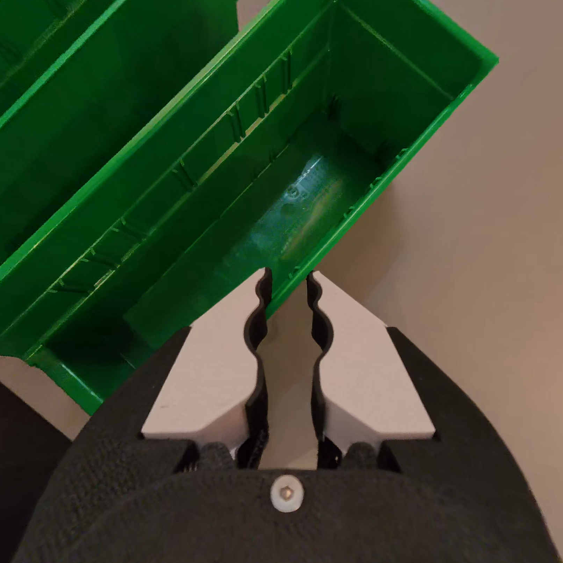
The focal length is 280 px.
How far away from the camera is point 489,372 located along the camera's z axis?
0.213m

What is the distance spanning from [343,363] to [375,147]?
0.212 meters

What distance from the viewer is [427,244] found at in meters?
0.233

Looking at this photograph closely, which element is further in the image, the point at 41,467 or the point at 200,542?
the point at 41,467

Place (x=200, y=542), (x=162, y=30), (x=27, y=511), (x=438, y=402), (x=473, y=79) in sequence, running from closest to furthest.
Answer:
(x=200, y=542) → (x=438, y=402) → (x=473, y=79) → (x=162, y=30) → (x=27, y=511)

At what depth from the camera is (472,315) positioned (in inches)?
8.72

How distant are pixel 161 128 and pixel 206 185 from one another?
2.19 inches

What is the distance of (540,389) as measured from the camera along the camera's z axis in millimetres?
209

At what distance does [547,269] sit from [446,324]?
0.312 feet

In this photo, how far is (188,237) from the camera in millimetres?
225

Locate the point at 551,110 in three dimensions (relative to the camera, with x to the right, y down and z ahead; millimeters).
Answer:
(235, -147, 247)

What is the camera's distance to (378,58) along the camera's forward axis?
0.594 feet

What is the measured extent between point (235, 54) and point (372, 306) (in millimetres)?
182

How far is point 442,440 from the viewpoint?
5.8cm

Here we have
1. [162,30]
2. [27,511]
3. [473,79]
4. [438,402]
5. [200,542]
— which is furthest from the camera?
[27,511]

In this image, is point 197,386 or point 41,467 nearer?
point 197,386

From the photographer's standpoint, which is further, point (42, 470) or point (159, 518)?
point (42, 470)

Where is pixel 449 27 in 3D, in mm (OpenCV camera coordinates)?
(83, -124, 144)

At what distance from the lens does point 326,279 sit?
121 mm

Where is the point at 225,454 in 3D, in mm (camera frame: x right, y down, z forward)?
(-11, 36, 56)

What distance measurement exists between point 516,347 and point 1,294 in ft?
1.092

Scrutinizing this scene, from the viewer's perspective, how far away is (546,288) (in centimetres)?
22.2

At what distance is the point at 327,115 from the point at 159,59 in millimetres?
130
